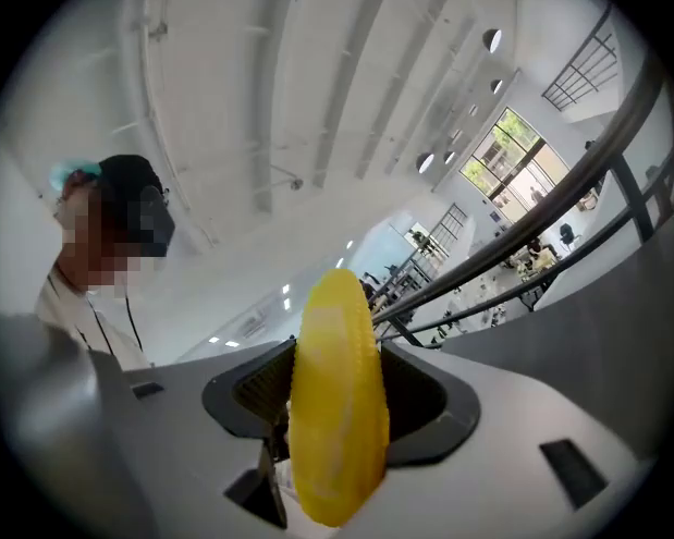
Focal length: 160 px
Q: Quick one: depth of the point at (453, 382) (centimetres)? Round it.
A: approximately 4 centimetres
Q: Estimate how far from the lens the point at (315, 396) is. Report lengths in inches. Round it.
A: approximately 3 inches
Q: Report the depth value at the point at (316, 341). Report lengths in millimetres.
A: approximately 83 millimetres
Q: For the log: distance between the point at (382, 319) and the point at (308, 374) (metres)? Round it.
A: approximately 1.10 metres
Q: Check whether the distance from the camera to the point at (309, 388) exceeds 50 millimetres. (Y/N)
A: Y
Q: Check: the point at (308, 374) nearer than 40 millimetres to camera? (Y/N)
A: N
